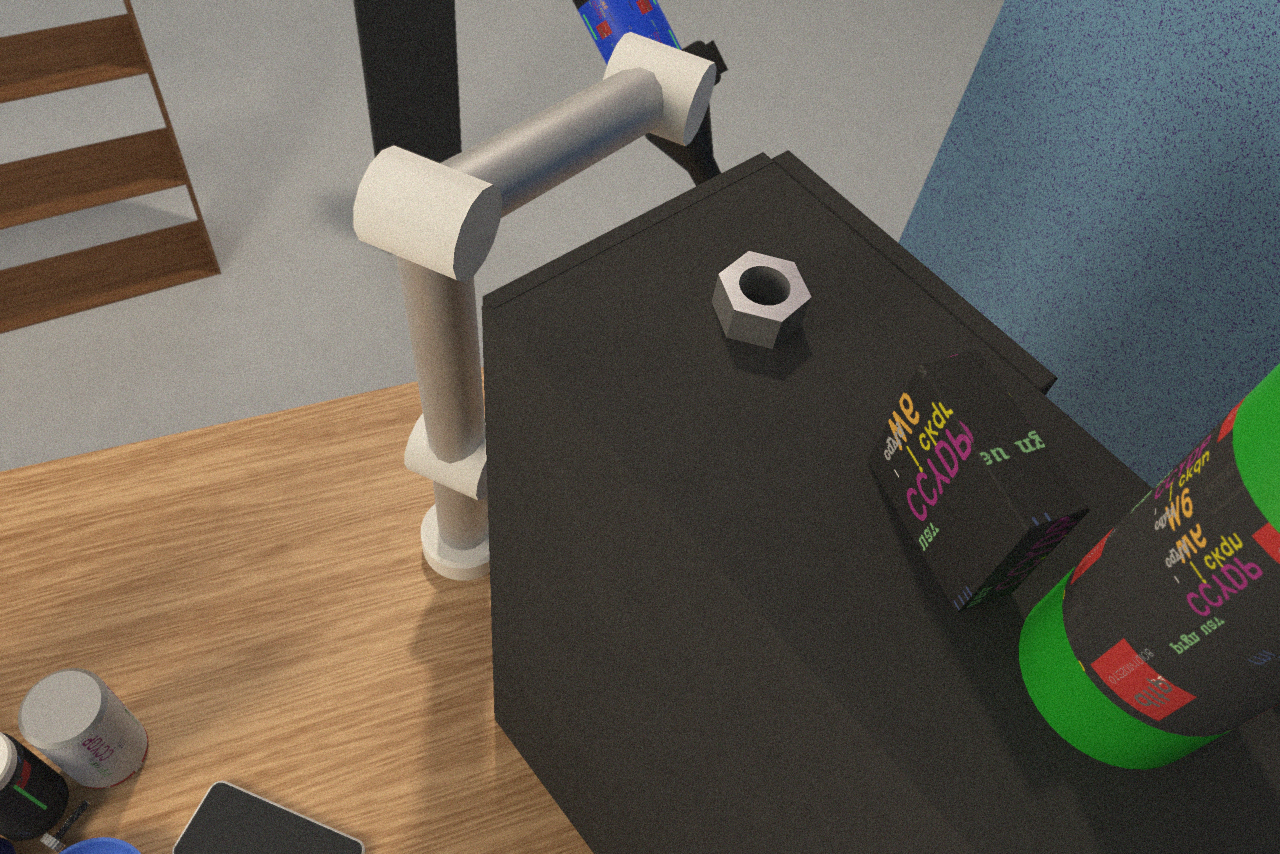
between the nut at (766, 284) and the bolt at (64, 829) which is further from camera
Looking at the nut at (766, 284) and the bolt at (64, 829), the one further back is the bolt.
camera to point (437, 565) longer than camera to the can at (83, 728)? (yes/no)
yes
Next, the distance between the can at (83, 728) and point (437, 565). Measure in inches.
Measured point to point, the can at (83, 728) and point (437, 565) are 13.2 in apart.
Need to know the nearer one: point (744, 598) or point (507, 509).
Checking point (744, 598) against point (507, 509), the one with less depth is point (744, 598).
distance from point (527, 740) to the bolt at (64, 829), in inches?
Measured point to point, point (527, 740) and the bolt at (64, 829) are 15.4 in apart.
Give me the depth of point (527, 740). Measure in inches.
Measured from the camera, point (527, 740) is 35.6 in away.
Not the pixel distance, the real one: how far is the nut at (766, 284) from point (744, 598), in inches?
Measured in 3D, the distance from the nut at (766, 284) to point (744, 598) is 6.4 in.
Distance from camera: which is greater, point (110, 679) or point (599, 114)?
Between point (110, 679) and point (599, 114), the one lying at greater depth is point (110, 679).
